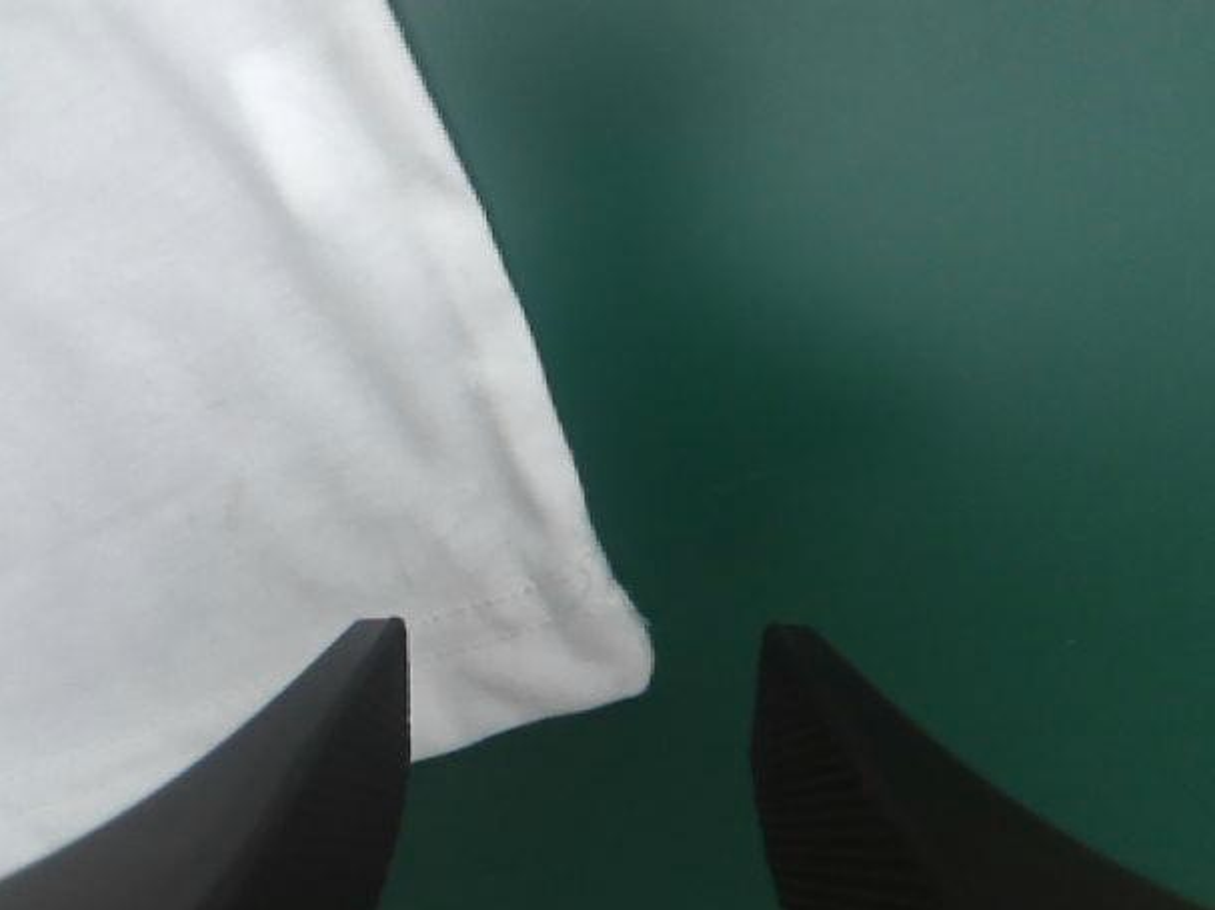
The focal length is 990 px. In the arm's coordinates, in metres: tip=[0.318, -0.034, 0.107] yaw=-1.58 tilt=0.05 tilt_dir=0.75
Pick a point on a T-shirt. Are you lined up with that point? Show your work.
T-shirt: pixel (197, 401)
Spot straight below the gripper: (588, 572)
Error right in the picture ≈ -0.058 m
Error up in the picture ≈ 0.026 m
Picture right, in the arm's axes = (cos(yaw), sin(yaw)) = (cos(-1.58), sin(-1.58)) = (-0.009, -1.000)
Picture up, in the arm's axes = (-sin(yaw), cos(yaw)) = (1.000, -0.009)
Move = error right * picture right + error up * picture up = -0.058 * (-0.009, -1.000) + 0.026 * (1.000, -0.009) = (0.027, 0.058) m
Target = tip + move = (0.318, -0.034) + (0.027, 0.058) = (0.345, 0.024) m
Length of the move = sqrt(0.027^2 + 0.058^2) = 0.064 m
Lined up (within 0.02 m)? 0.064 >= 0.02, so no
